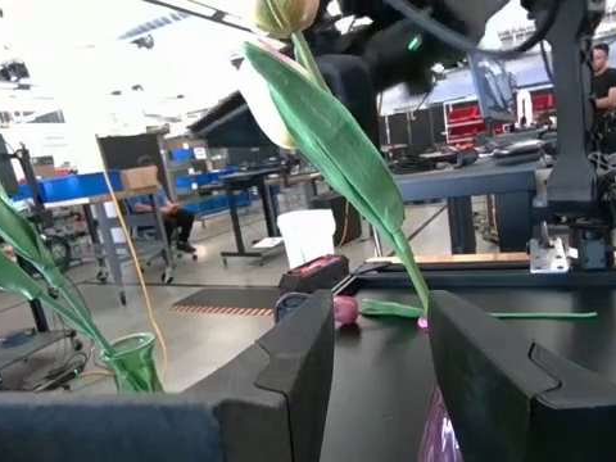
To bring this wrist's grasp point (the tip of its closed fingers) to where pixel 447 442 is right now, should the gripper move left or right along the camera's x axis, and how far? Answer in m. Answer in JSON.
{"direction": "right", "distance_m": 0.050}

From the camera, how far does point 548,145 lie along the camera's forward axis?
887 millimetres

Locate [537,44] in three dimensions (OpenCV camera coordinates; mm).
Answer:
(292, -239, 505)

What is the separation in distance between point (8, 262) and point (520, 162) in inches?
36.84

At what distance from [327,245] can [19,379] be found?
208.8 cm

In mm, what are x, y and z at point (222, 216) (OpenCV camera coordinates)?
(-1159, -202, 5851)

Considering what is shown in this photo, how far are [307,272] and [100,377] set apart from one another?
1.321m

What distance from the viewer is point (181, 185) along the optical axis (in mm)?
5326

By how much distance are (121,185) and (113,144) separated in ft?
2.764

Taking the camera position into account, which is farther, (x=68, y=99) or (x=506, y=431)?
(x=68, y=99)

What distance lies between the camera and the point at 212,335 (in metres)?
2.697

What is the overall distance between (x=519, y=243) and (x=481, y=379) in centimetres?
99.0

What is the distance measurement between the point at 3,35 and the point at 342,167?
20.152ft

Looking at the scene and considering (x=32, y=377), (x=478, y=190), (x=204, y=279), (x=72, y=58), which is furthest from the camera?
(x=72, y=58)

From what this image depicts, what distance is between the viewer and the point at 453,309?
3.51 inches

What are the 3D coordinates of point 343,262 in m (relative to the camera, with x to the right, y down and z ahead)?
(0.230, 0.202, 2.662)

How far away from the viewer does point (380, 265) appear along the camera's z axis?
0.746 metres

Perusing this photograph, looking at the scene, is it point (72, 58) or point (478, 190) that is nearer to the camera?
point (478, 190)

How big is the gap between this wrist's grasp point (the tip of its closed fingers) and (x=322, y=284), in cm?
237.7

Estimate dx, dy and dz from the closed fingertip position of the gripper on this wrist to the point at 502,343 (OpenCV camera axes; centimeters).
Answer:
(1.5, 0.0, -3.6)

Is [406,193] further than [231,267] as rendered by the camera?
No

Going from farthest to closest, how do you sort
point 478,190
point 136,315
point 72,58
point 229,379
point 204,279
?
point 72,58
point 204,279
point 136,315
point 478,190
point 229,379

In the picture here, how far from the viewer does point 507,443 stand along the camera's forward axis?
63 mm

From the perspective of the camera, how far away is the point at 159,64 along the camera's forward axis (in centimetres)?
523.3

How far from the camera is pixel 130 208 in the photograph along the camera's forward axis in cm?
401.0

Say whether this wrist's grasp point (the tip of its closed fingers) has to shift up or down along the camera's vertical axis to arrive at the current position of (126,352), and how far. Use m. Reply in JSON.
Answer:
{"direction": "down", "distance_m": 0.061}

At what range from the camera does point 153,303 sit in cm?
355.6
